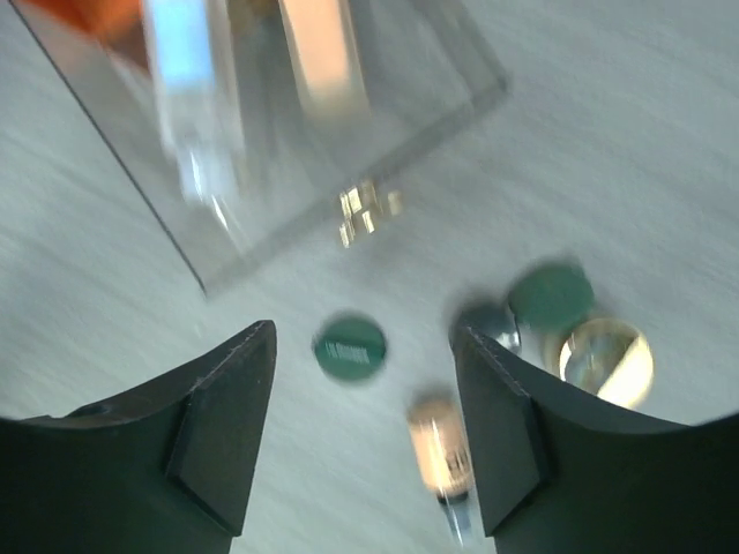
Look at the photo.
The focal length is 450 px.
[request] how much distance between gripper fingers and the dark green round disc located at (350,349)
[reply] 17.7 centimetres
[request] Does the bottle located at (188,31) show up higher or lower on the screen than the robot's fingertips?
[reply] higher
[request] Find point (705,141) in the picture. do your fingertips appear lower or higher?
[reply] lower
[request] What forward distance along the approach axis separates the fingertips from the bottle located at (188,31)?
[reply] 13.7 centimetres
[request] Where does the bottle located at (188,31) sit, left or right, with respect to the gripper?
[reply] left
